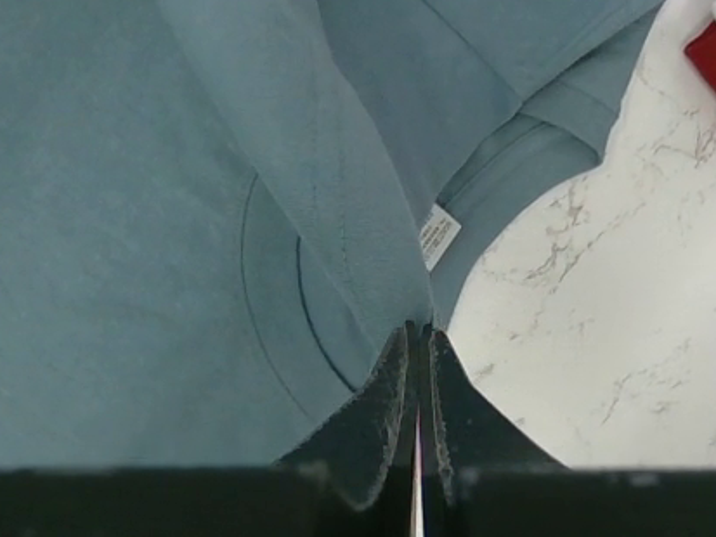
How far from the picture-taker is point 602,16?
28.8cm

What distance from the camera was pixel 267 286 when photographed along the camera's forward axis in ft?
0.960

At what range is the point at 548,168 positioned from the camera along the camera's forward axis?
0.307 m

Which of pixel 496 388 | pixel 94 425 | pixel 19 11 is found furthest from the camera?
pixel 496 388

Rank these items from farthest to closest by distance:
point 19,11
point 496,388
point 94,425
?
point 496,388 > point 94,425 > point 19,11

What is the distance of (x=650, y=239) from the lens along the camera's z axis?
32.1cm

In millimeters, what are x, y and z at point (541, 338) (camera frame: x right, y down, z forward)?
(88, 33, 317)

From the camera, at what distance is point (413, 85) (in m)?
0.289

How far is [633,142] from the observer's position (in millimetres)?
314

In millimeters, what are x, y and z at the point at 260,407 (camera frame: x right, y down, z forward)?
(-41, 60, 298)

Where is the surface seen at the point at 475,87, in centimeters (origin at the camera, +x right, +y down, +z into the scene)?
(5.2, -8.0, 29.2)

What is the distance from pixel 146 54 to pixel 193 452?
16.4cm

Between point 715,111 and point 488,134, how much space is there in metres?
0.123

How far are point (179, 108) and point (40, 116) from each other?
0.167 feet

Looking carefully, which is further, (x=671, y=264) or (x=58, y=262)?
(x=671, y=264)

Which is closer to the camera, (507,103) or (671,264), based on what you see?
(507,103)

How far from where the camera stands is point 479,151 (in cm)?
29.9

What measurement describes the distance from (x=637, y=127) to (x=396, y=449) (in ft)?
0.910

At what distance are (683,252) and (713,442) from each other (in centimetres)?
10.4

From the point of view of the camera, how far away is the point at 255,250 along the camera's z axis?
0.290m

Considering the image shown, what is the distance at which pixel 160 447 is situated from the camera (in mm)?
293

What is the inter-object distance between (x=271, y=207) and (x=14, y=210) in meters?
0.097
